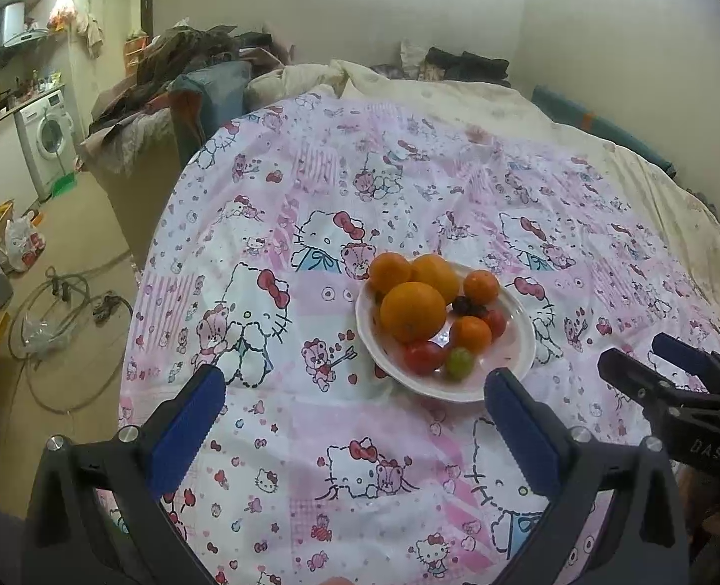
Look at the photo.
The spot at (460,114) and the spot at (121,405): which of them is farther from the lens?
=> The spot at (460,114) is deeper.
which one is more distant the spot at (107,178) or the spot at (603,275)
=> The spot at (107,178) sits farther back.
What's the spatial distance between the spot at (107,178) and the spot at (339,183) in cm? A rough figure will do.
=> My estimate is 67 cm.
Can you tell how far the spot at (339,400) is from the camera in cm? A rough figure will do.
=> Estimated at 26 cm.
